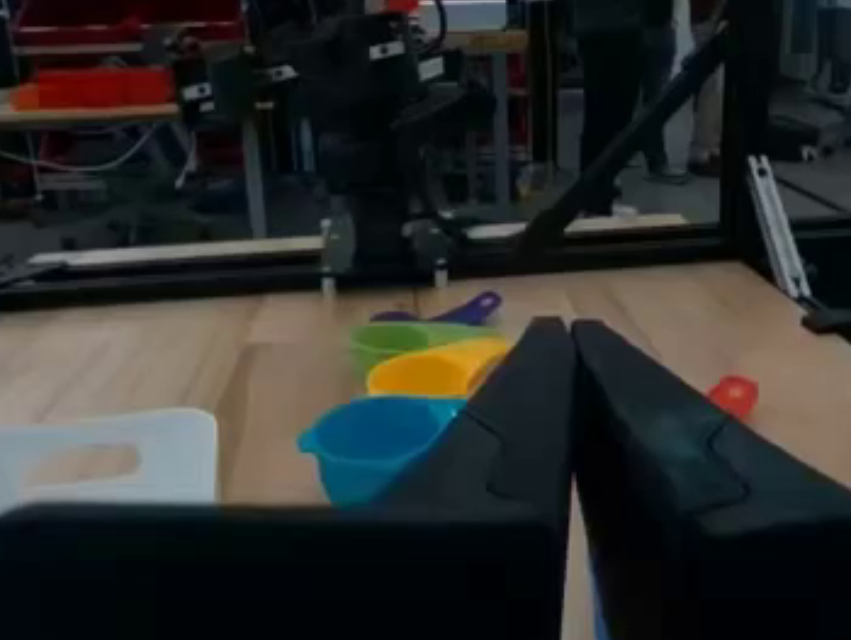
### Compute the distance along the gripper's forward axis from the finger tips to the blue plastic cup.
Still 0.284 m.

